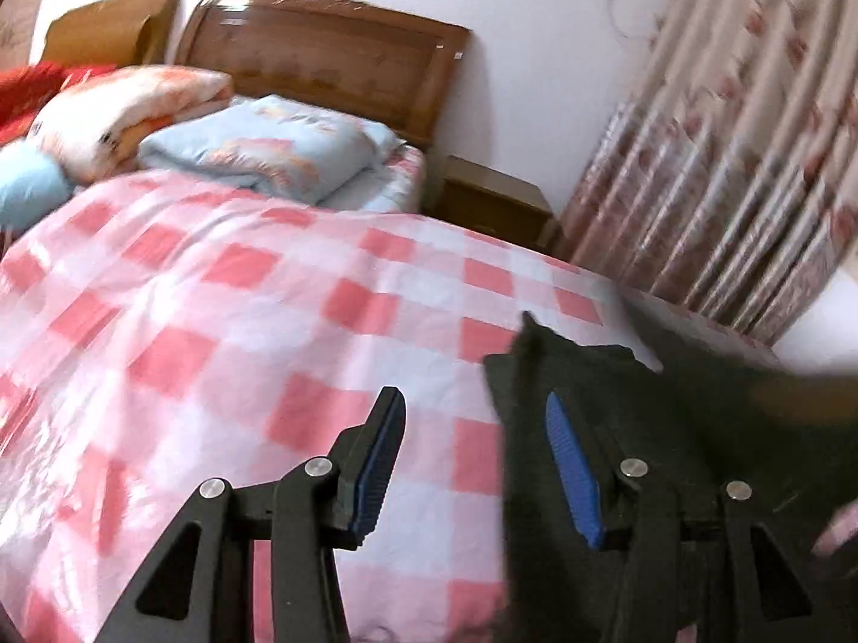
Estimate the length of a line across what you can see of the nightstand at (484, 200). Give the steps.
True size ≈ 46.3 cm
Opposite edges: (442, 186), (549, 222)
Size in pixels = sqrt((549 - 442)^2 + (222 - 186)^2) = 113 px
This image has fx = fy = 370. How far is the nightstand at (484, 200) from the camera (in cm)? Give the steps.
Distance = focal length * true size / size in pixels = 370 * 46.3 / 113 = 151.6 cm
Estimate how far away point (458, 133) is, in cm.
162.4
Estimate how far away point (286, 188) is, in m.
0.639
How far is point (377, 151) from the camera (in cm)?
114.2
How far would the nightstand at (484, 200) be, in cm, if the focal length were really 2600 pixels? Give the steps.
Distance = focal length * true size / size in pixels = 2600 * 46.3 / 113 = 1065.3 cm
